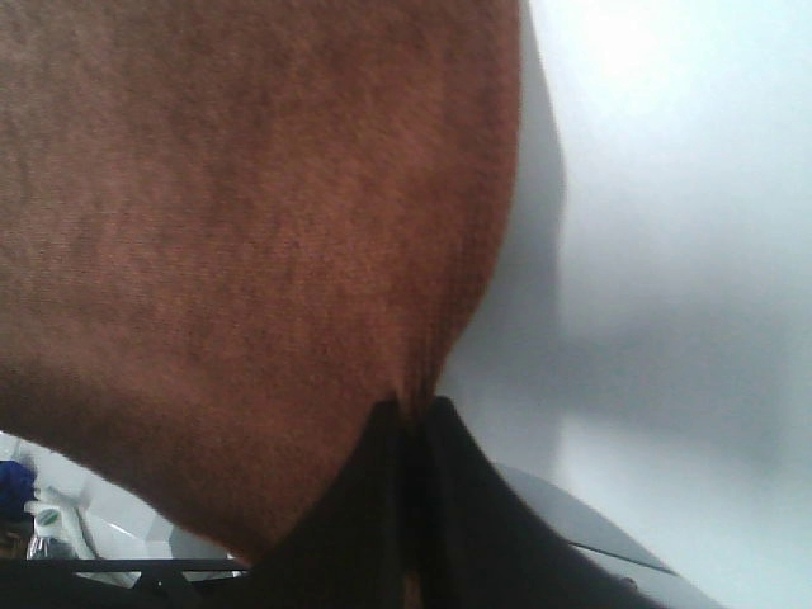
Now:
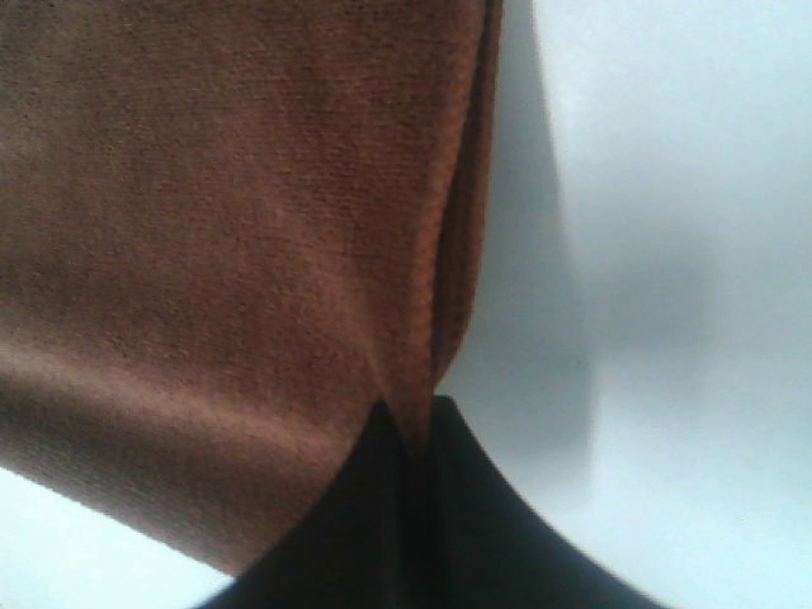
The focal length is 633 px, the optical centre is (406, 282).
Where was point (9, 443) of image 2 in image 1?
out of view
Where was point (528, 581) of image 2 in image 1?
on the gripper
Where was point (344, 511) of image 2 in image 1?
on the gripper
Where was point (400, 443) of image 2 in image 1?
on the gripper
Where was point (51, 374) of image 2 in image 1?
out of view
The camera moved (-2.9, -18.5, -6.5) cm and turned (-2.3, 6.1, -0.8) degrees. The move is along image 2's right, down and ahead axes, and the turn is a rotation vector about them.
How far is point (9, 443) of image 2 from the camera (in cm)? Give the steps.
Same point in image 1: out of view, so can't triangulate
Depth by eye: about 18.7 cm
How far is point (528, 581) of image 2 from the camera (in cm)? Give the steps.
Same point in image 1: it moves with the camera, so can't triangulate
Depth by eye: about 6.5 cm
